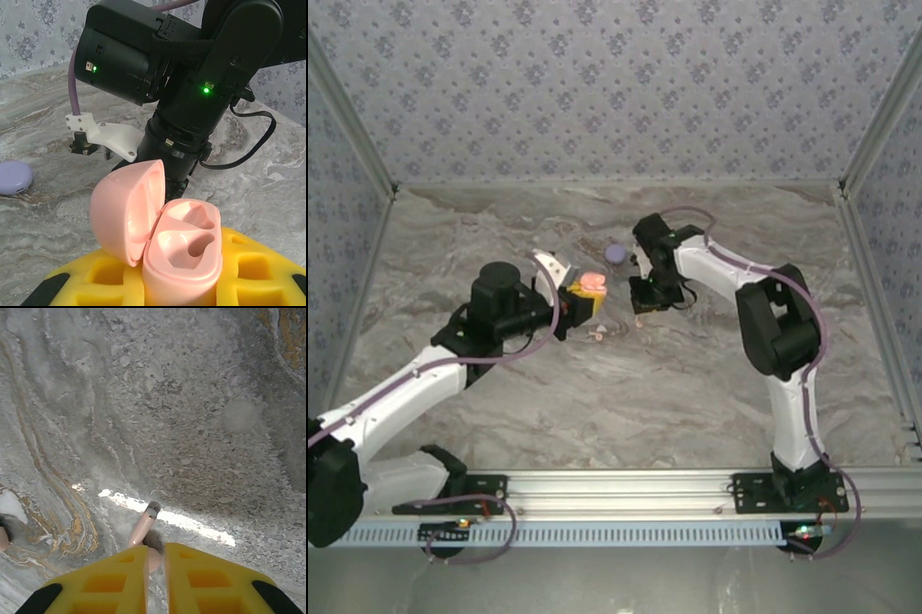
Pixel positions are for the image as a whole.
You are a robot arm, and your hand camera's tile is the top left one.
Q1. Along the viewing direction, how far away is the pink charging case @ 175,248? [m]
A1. 0.070 metres

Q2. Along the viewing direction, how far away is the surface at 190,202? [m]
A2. 0.090 metres

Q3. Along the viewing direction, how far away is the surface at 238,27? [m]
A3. 0.138 metres

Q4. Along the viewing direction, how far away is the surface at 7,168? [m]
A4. 0.338 metres

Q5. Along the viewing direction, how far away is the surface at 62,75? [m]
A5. 0.543 metres

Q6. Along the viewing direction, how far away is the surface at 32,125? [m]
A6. 0.425 metres

